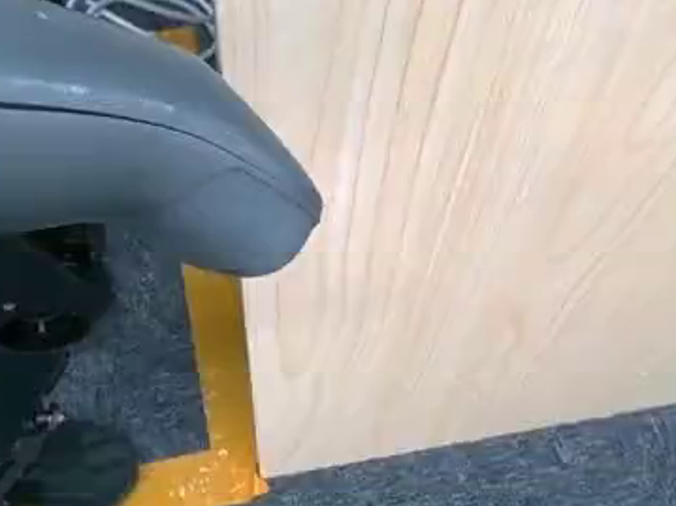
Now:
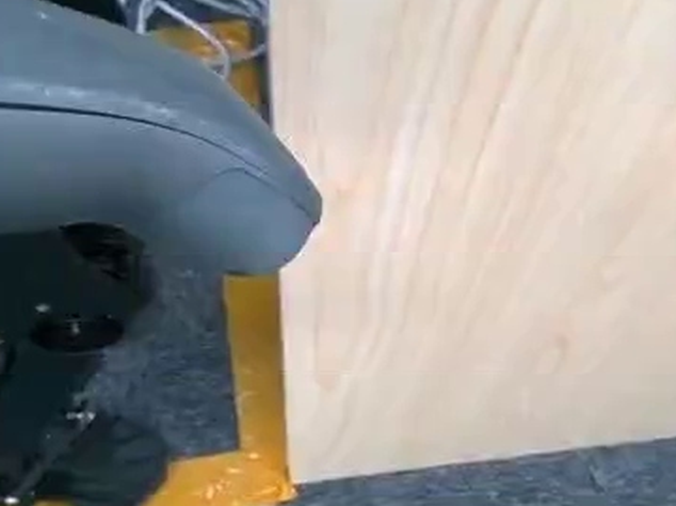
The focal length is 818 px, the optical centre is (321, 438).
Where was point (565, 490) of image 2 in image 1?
[532, 468]
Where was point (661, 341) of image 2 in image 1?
[613, 314]
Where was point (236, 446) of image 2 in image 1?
[206, 445]
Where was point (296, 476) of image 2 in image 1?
[267, 471]
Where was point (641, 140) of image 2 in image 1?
[576, 115]
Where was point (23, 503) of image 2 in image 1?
out of view
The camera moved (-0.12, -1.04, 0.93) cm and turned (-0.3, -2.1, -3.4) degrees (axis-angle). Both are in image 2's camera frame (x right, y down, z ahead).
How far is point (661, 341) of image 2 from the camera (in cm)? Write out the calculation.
Match in image 1: (613, 314)
Lens distortion: small
Without the rotation = (613, 314) rotated by (0.3, 2.1, 3.4) degrees = (655, 327)
Disparity in y = 327 - 341 = -14 px
Pixels from centre = 327 - 438 = -111 px
Depth = (focal length · move down - pixels from centre · move ahead) / disparity = (818 · (-1.04) - (-111) · 0.93) / (-14) = (-850.72 - (-103.23)) / (-14) = -747.49 / (-14) = 53.4 cm
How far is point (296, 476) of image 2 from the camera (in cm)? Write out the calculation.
Match in image 1: (267, 471)
Lens distortion: small
Without the rotation = (267, 471) rotated by (0.3, 2.1, 3.4) degrees = (295, 464)
Disparity in y = 464 - 476 = -12 px
Pixels from centre = 464 - 438 = 26 px
Depth = (focal length · move down - pixels from centre · move ahead) / disparity = (818 · (-1.04) - 26 · 0.93) / (-12) = (-850.72 - 24.18) / (-12) = -874.9 / (-12) = 72.9 cm
